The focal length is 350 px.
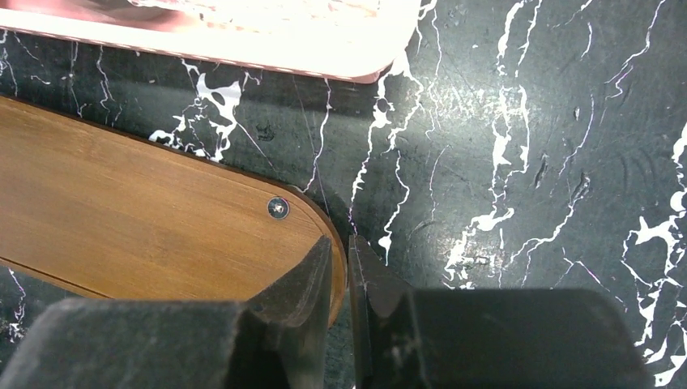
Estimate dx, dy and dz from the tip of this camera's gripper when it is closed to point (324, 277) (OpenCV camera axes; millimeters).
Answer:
(2, 8, -38)

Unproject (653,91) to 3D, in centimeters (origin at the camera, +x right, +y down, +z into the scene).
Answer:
(15.1, -5.2, 17.0)

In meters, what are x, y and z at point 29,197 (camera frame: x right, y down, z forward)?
(-0.184, 0.000, 0.203)

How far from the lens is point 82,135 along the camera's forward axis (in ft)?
0.62

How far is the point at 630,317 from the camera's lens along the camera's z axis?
0.621ft

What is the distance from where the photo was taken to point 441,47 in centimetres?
18.1

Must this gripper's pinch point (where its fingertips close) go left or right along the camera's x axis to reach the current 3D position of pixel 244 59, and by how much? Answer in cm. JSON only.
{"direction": "left", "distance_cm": 2.4}

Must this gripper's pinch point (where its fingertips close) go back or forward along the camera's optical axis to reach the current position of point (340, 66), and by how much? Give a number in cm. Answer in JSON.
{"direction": "back", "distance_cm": 4.1}

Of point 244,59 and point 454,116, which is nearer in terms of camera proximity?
point 244,59

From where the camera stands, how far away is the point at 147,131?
0.21 metres

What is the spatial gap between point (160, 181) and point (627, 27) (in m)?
0.25

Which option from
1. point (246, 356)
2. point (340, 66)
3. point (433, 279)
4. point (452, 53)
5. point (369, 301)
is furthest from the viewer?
point (433, 279)

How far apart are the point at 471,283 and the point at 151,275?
7.17 inches

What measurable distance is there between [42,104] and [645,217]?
35.6 centimetres

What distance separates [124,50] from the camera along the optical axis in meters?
0.21

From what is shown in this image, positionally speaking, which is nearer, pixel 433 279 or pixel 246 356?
pixel 246 356

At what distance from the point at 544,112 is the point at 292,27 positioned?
0.14m

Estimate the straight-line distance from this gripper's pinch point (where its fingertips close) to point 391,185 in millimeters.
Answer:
63

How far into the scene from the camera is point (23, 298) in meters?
0.25

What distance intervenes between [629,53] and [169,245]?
255 mm

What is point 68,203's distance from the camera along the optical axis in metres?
0.20

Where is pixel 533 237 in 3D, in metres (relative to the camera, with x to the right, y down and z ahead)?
(0.103, 0.021, 0.190)

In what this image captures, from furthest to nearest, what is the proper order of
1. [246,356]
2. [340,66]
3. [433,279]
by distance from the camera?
1. [433,279]
2. [340,66]
3. [246,356]

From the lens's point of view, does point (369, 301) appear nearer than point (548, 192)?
Yes

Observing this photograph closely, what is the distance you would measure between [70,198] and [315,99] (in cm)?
15.1

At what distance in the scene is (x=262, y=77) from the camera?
19.7 centimetres

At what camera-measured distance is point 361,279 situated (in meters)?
0.09
